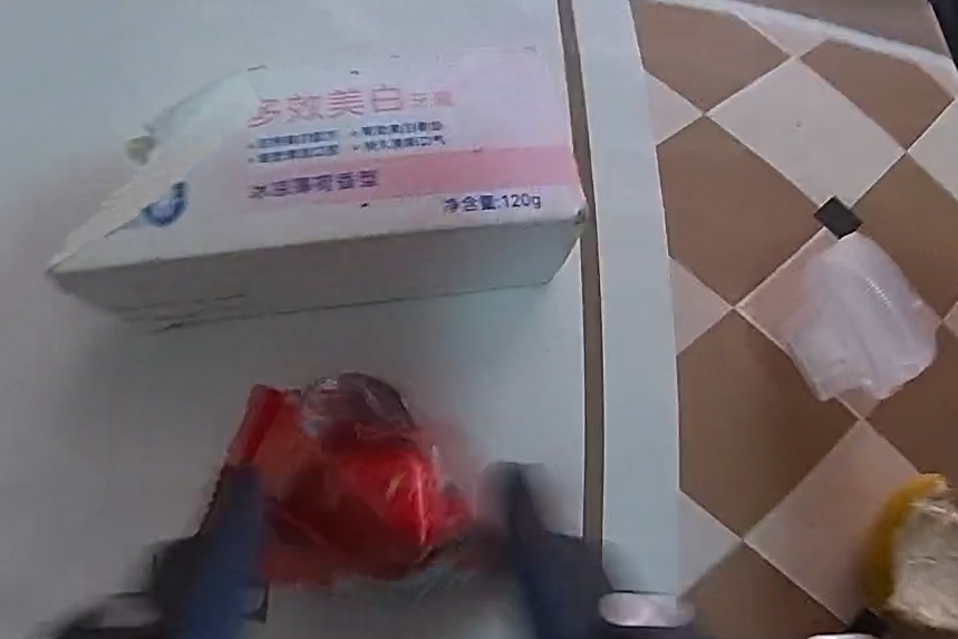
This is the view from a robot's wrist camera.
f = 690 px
**Compared with the red torn sachet, is the checkered cloth located at (791, 137) farther from the camera or closer to it?**
Farther.

**Can you confirm whether the white box located at (375, 177) is wider than 3 centimeters? True or false?**
True.

**Is the checkered cloth located at (791, 137) found to the left or right of the white box located at (375, 177) in this wrist-cam image?**
Right.

**Which is it in the photo: is the checkered cloth located at (791, 137) to the left or to the right of the red torn sachet?**
Right.

**On the screen, to get to the red torn sachet, which vertical direction does the white box located at (375, 177) need to take?**
Down.

**Relative to where the checkered cloth located at (791, 137) is in the frame, is the red torn sachet up or down?**
Down.

